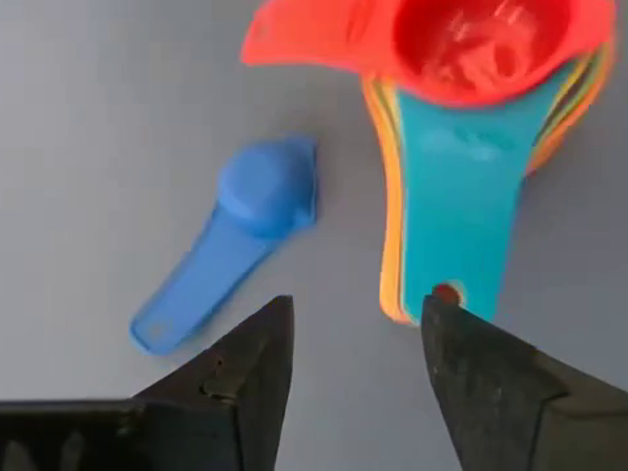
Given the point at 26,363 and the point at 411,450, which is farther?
the point at 26,363

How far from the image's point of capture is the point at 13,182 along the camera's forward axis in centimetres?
29.6

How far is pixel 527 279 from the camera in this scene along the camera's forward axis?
7.12 inches

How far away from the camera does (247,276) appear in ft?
0.731

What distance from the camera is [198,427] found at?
0.151 ft

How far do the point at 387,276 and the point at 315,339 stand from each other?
0.068 m

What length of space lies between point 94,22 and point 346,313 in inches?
11.04

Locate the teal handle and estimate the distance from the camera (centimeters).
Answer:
[454,267], 13.9 centimeters

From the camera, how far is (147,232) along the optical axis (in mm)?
250

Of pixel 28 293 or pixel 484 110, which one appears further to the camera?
pixel 28 293

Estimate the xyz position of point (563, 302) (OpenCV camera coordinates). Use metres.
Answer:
(0.104, 0.028, 0.175)

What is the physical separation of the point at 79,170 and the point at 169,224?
0.086 meters

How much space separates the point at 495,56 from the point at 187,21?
214 millimetres

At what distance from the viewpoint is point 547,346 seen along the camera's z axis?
0.567 feet

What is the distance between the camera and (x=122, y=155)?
27.0 cm

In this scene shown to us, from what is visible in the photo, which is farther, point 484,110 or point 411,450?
point 411,450

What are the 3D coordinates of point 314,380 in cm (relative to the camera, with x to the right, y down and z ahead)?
(0.0, 6.8, 19.9)

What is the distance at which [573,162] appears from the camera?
0.611 ft
